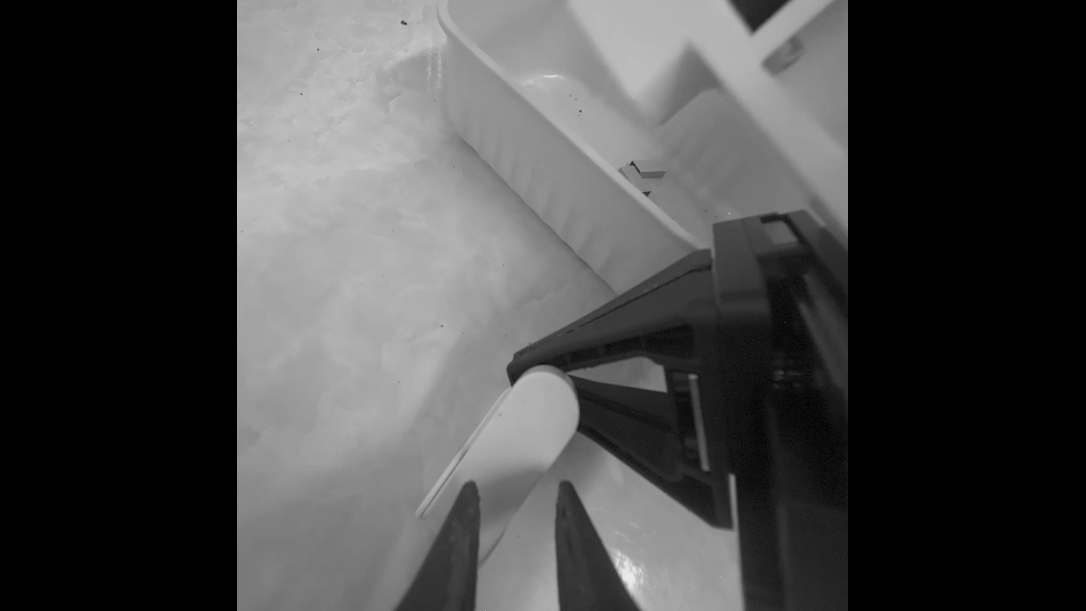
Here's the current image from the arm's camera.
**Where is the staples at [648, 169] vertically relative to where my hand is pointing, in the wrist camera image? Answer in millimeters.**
Up: 58 millimetres

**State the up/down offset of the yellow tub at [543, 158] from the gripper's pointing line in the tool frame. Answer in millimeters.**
Up: 72 millimetres

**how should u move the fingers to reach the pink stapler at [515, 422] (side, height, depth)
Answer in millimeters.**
Right: 1 millimetre, then up: 7 millimetres, then forward: 21 millimetres

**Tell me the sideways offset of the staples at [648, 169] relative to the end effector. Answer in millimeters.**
Right: 105 millimetres

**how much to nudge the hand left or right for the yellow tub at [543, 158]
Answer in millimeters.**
Right: 17 millimetres

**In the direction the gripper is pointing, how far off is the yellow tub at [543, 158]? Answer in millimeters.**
130 millimetres

